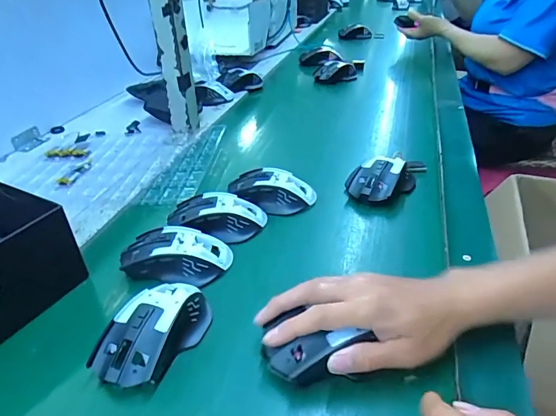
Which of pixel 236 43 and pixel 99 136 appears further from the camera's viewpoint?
pixel 236 43

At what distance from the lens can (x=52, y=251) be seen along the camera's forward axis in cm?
39.1

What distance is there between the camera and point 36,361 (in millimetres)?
362

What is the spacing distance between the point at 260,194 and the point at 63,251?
0.760 ft

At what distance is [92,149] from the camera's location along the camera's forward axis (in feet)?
2.31

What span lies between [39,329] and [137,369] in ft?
0.41

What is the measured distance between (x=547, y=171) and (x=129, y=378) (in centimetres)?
119.9

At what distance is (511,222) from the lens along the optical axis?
812mm

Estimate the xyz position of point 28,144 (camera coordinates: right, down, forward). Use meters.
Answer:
(-0.444, -0.113, 0.735)

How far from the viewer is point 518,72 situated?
1029 millimetres

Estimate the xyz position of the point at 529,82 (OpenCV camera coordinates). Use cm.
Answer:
(63.3, -31.6, 103.7)

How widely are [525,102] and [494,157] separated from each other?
0.15 metres

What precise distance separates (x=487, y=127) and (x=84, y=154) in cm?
100.5

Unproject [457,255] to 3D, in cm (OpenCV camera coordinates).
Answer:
(19.7, 5.2, 45.3)

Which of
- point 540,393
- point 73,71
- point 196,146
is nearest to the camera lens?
point 540,393

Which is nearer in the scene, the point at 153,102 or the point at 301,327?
the point at 301,327

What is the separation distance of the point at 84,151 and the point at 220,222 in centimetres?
35.3

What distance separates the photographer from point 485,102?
1143mm

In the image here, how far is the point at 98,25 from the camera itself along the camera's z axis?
2.680 feet

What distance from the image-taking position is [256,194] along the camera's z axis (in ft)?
1.73

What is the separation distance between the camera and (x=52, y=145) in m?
0.71

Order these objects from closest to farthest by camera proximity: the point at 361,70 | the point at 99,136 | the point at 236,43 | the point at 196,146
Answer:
1. the point at 196,146
2. the point at 99,136
3. the point at 361,70
4. the point at 236,43

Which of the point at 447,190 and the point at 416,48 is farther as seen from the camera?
the point at 416,48
